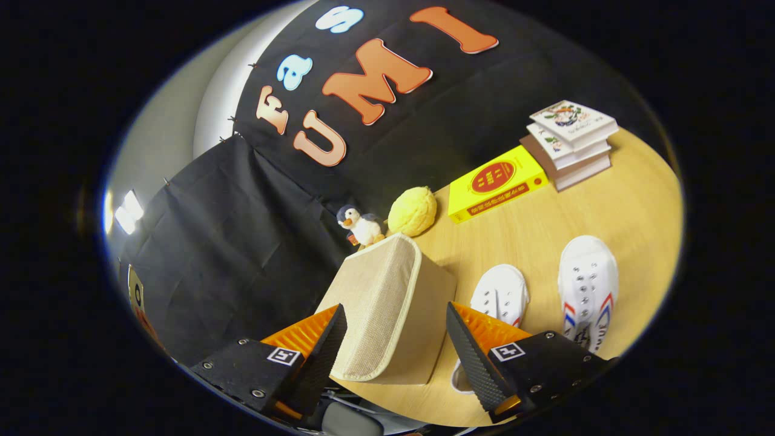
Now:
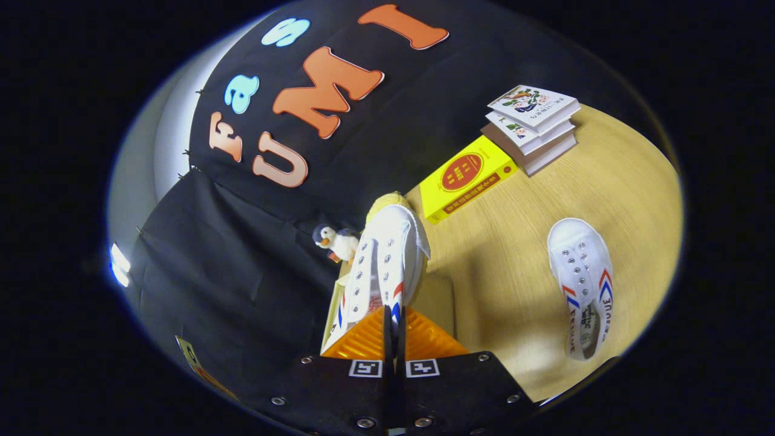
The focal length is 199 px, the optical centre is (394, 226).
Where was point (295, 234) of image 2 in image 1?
[320, 211]
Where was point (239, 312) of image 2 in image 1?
[244, 275]
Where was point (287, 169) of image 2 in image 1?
[326, 149]
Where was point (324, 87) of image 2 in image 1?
[373, 76]
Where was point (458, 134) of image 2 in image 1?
[495, 140]
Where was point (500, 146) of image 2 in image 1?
[535, 157]
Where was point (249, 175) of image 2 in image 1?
[288, 148]
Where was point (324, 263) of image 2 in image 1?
[340, 243]
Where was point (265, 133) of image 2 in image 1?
[311, 111]
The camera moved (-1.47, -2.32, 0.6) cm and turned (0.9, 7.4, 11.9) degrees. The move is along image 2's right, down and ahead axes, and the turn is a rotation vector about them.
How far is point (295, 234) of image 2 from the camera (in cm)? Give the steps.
Match in image 1: (320, 211)
Lens distortion: too large to triangulate
Depth ~ 106.9 cm
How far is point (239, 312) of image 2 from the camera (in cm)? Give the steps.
Match in image 1: (244, 275)
Lens distortion: too large to triangulate
Depth ~ 68.5 cm
